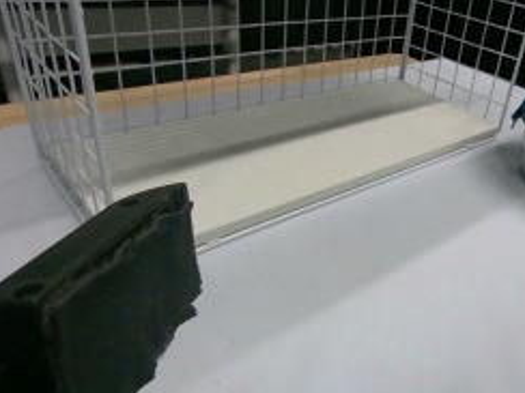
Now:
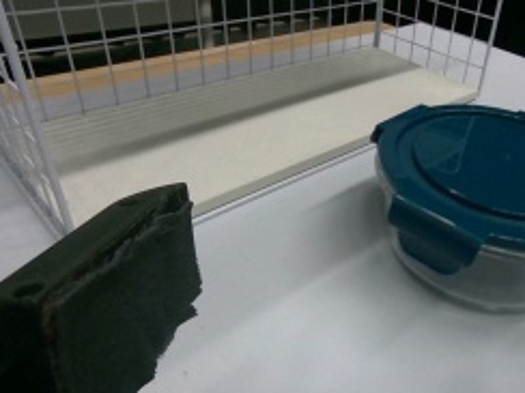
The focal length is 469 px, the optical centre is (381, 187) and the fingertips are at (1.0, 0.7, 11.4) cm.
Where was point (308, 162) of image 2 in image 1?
[336, 187]
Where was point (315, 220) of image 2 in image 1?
[341, 243]
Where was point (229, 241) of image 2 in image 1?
[259, 260]
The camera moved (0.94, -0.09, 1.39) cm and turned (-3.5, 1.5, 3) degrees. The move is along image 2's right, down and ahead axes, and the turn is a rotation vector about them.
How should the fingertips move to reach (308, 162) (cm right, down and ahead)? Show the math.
Same point in image 1: (336, 187)
Lens distortion: small
Without the rotation = (336, 187) rotated by (3.5, -1.5, -3) degrees = (323, 161)
Disparity in x = 323 − 308 = 15 px
Pixels from centre = 323 − 381 = -58 px
Depth = (focal length × move right − pixels from centre × move ahead) ÷ disparity = (469 × 0.94 − (-58) × 1.39) ÷ 15 = (440.86 − (-80.62)) ÷ 15 = 521.48 ÷ 15 = 34.8 cm
Right of the camera = (x − centre x) × depth ÷ focal length = (308 − 381) × 34.8 ÷ 469 = -5.4 cm
Down from the camera = (y − centre y) × depth ÷ focal length = (162 − 187) × 34.8 ÷ 469 = -1.9 cm
Offset = (right, down, depth) − fingertips = (-5.4, -1.9, 34.8) − (1.0, 0.7, 11.4) = (-6.4, -2.6, 23.4) cm
If I closed now, would that point be between the fingertips? no
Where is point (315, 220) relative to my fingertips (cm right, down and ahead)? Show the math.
Same point in image 1: (341, 243)
Lens distortion: small
Without the rotation = (341, 243) rotated by (3.5, -1.5, -3) degrees = (331, 217)
Disparity in x = 331 − 315 = 16 px
Pixels from centre = 331 − 381 = -50 px
Depth = (focal length × move right − pixels from centre × move ahead) ÷ disparity = (469 × 0.94 − (-50) × 1.39) ÷ 16 = (440.86 − (-69.5)) ÷ 16 = 510.36 ÷ 16 = 31.9 cm
Right of the camera = (x − centre x) × depth ÷ focal length = (315 − 381) × 31.9 ÷ 469 = -4.5 cm
Down from the camera = (y − centre y) × depth ÷ focal length = (220 − 187) × 31.9 ÷ 469 = 2.2 cm
Offset = (right, down, depth) − fingertips = (-4.5, 2.2, 31.9) − (1.0, 0.7, 11.4) = (-5.5, 1.5, 20.5) cm
If I closed now, would that point be between the fingertips? no
